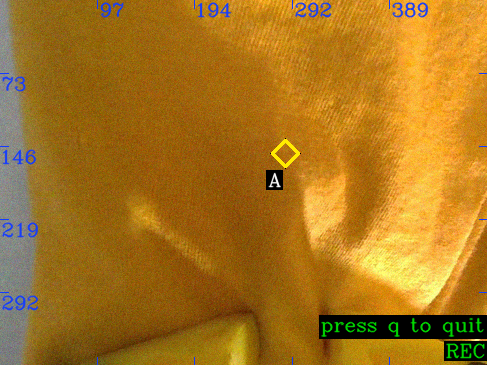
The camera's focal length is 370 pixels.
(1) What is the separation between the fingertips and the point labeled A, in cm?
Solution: 4.7 cm
